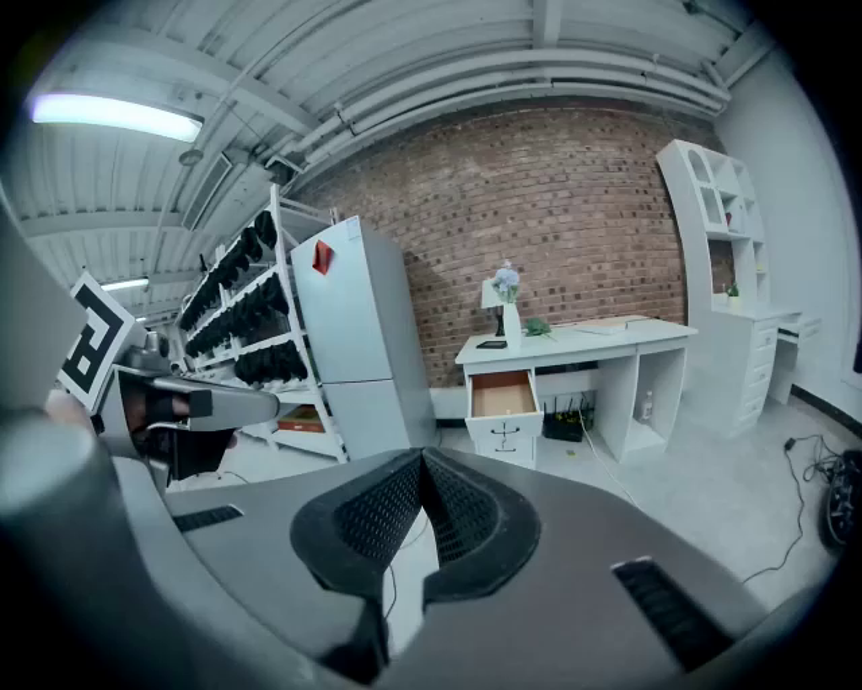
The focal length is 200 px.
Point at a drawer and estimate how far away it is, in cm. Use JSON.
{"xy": [501, 400], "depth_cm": 95.4}
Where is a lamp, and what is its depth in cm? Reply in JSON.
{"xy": [492, 301], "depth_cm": 117.3}
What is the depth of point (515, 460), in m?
0.998
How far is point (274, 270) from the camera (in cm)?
102.6
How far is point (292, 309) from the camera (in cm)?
105.6
